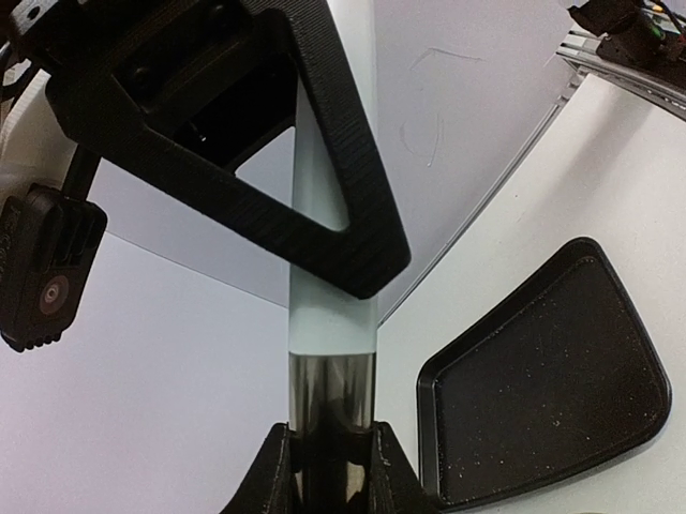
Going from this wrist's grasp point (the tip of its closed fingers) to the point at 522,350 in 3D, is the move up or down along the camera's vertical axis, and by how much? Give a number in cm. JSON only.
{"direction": "down", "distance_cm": 6.8}

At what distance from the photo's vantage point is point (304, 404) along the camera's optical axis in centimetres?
7.8

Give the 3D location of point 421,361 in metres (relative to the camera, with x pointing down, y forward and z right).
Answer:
(0.187, 0.591, 0.151)

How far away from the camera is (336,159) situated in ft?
0.231

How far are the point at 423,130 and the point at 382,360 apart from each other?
1.496ft

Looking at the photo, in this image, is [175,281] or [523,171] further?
[175,281]

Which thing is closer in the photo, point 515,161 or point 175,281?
point 515,161

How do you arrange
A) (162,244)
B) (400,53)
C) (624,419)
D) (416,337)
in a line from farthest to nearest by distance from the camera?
(162,244) → (416,337) → (400,53) → (624,419)

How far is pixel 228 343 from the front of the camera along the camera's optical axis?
68.8 cm

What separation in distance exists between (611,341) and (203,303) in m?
0.705

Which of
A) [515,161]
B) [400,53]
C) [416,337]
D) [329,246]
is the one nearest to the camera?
[329,246]

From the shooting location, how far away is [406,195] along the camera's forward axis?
65.2 centimetres

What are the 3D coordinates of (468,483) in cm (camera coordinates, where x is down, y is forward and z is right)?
(28.4, 36.5, 16.7)

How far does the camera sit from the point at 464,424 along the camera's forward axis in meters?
0.427

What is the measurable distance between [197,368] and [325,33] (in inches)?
25.72

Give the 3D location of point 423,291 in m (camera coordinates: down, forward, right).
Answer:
(0.078, 0.688, 0.175)

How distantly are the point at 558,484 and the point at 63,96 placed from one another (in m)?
0.429

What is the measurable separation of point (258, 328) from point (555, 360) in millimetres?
578

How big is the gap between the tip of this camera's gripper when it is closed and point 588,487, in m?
0.315

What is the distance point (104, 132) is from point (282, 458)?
0.260 feet

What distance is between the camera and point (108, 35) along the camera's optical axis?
2.20 inches

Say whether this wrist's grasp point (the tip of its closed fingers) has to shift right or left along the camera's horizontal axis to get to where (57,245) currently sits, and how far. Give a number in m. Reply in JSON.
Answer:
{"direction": "left", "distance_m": 0.087}

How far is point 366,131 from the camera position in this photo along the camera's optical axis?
2.78 inches

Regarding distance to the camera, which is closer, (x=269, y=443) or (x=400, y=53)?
(x=269, y=443)

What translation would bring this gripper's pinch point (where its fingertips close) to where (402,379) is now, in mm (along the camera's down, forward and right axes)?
(177, 528, 125)

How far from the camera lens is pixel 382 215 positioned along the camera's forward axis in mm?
73

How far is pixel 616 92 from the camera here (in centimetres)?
36.1
